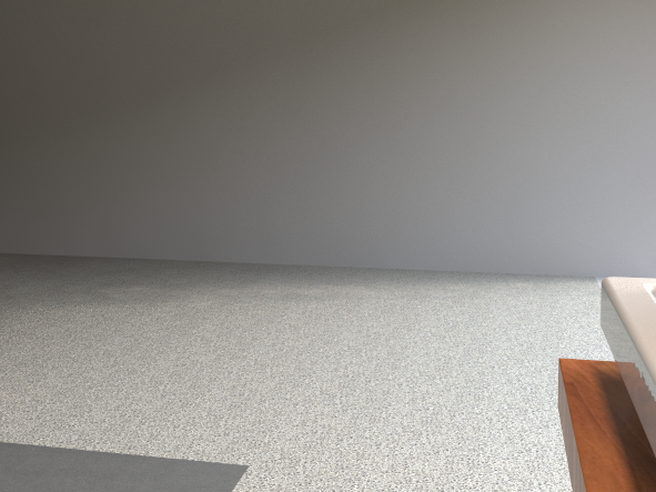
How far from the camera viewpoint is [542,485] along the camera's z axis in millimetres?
3036

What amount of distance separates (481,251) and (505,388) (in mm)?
2625

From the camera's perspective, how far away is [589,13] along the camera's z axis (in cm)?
623

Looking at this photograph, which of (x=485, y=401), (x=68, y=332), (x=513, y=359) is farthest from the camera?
(x=68, y=332)

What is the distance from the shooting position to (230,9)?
6.61 metres

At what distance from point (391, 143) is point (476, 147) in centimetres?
55

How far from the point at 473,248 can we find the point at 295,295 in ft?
4.70

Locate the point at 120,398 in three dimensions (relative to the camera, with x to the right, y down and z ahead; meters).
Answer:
(-0.80, 0.58, 3.77)

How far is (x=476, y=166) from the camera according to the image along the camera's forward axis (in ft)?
21.3

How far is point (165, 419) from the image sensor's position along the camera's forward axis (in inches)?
139

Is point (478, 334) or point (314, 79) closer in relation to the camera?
point (478, 334)

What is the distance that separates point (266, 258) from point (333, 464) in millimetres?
3744

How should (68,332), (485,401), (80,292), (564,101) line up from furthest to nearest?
1. (564,101)
2. (80,292)
3. (68,332)
4. (485,401)

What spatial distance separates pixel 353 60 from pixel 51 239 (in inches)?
101

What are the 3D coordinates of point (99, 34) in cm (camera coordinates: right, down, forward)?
(-162, -149, 680)

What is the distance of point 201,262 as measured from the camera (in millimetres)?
6844

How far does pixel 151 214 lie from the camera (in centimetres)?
692

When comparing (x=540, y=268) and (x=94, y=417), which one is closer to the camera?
(x=94, y=417)

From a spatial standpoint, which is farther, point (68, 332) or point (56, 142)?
point (56, 142)

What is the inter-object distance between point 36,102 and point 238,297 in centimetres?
244

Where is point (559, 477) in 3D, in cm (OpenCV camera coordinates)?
(69, 69, 311)

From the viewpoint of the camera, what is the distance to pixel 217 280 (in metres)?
6.19

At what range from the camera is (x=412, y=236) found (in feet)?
21.7
